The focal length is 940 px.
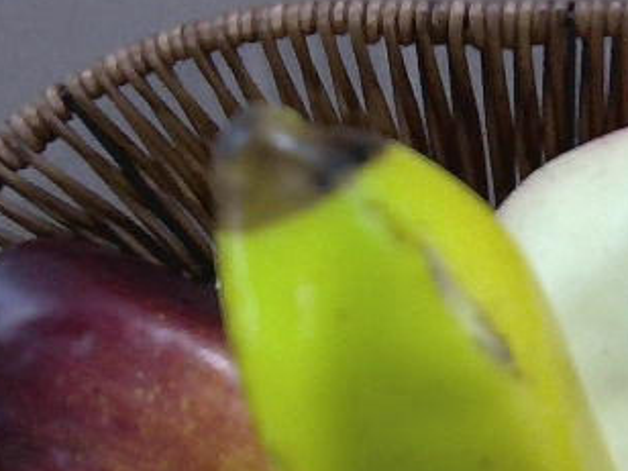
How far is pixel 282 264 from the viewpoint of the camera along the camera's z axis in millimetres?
105

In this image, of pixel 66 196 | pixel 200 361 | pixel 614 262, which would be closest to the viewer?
pixel 614 262

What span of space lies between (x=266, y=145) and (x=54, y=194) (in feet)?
0.419

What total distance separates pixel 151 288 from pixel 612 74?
0.100 meters

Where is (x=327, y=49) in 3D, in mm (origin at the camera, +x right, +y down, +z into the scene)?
(3, -38, 199)

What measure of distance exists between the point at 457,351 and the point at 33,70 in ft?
0.682

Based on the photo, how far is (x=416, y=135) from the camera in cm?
20.6

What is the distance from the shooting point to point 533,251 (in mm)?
143

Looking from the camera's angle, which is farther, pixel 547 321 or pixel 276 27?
pixel 276 27

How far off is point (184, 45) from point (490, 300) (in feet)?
0.400

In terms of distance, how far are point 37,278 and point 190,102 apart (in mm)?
49

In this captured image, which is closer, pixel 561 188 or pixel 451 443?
pixel 451 443

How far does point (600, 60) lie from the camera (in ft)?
0.591

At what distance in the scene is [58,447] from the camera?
18.1cm

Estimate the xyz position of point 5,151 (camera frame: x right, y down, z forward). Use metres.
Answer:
(-0.066, -0.017, 0.217)

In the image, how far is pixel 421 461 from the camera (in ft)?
0.324

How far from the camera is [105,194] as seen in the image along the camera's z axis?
0.759 ft

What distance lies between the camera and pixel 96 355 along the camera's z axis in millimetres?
181

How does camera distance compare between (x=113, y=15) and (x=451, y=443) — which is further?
(x=113, y=15)

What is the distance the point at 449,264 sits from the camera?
0.333ft

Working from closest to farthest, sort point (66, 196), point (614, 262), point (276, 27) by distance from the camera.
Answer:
point (614, 262)
point (276, 27)
point (66, 196)

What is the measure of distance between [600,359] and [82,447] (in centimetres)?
9.8

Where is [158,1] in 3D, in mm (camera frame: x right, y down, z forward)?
(-41, -62, 267)
